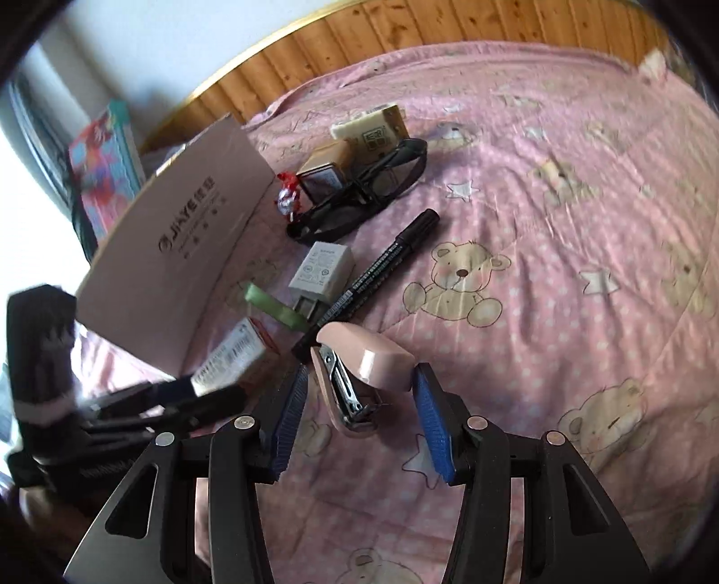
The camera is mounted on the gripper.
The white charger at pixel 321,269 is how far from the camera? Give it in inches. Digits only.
7
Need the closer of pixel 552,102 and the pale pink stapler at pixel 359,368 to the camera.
pale pink stapler at pixel 359,368
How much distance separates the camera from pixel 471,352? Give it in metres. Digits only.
0.13
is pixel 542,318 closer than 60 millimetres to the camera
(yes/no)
no
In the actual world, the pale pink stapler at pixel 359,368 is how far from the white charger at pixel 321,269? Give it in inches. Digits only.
4
